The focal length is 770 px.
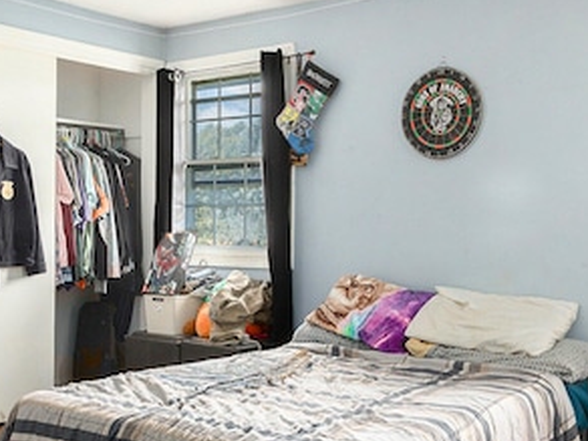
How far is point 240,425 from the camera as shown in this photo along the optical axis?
2.55 meters

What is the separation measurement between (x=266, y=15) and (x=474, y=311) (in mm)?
2497

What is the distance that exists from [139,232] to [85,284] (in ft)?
1.83

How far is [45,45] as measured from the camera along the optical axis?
5.05 m

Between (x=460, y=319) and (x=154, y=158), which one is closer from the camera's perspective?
(x=460, y=319)

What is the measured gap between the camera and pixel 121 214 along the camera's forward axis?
5.64 meters

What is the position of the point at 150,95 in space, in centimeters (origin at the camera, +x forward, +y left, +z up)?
(573, 103, 90)

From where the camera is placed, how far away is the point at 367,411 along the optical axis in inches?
108

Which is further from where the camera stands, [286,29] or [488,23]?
[286,29]

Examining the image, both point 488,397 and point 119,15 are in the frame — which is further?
point 119,15

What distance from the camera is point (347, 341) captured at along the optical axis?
4.06 metres

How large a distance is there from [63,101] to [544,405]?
166 inches

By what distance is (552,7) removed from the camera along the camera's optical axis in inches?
155

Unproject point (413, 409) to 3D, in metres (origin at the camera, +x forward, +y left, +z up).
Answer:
(2.72, -0.43, -0.68)

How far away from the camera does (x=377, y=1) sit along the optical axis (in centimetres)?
460

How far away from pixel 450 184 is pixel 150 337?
2083 mm

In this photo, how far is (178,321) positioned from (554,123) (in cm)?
256

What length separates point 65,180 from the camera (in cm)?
523

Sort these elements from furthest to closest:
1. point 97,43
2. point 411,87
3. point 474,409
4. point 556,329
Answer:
point 97,43
point 411,87
point 556,329
point 474,409

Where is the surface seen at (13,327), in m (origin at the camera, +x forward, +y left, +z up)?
(4.91, 1.73, -0.67)

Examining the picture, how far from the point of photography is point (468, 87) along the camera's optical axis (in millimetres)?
4181

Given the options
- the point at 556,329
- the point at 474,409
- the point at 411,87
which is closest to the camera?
the point at 474,409

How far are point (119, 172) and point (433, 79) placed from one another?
249 centimetres
